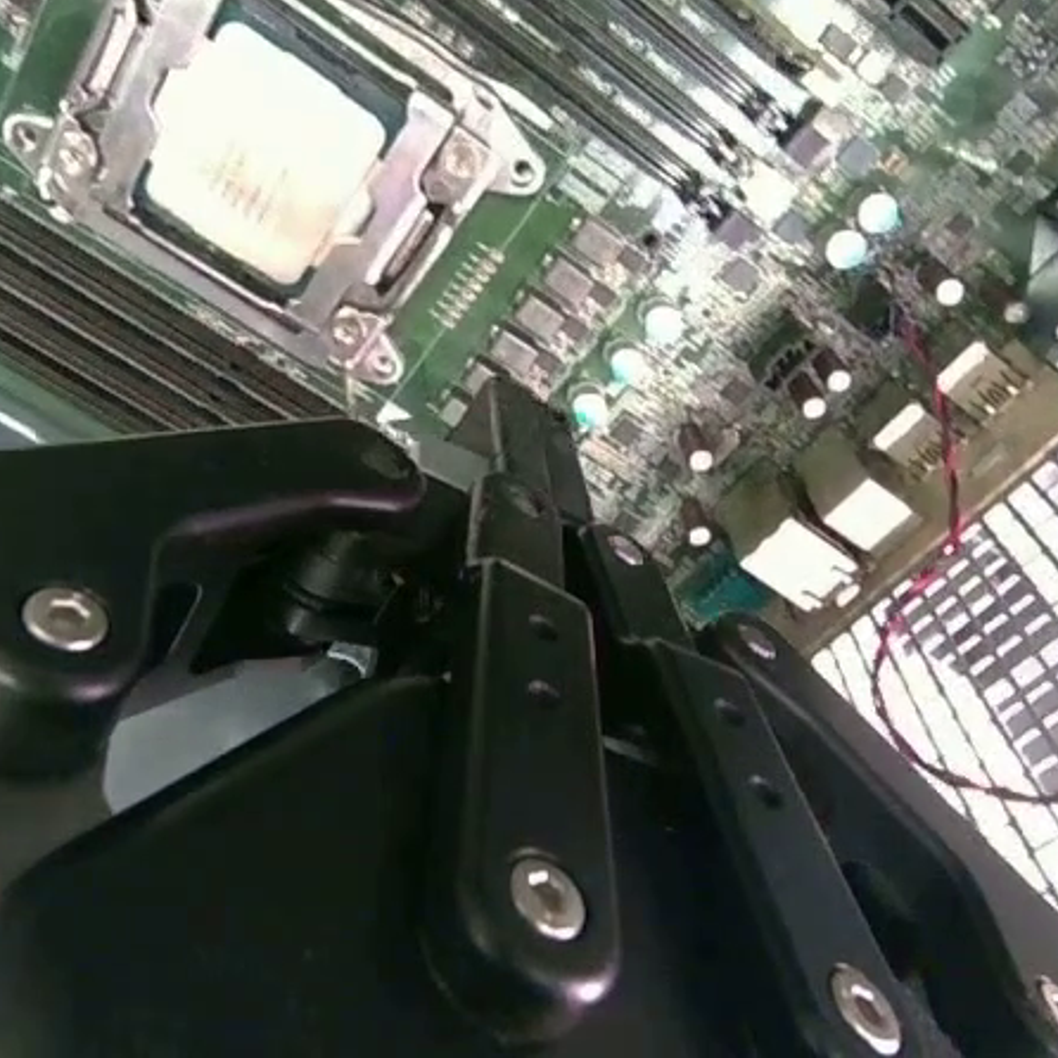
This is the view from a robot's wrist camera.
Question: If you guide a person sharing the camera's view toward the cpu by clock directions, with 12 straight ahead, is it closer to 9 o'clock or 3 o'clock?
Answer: 9 o'clock.

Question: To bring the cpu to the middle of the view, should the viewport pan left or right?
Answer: Left.

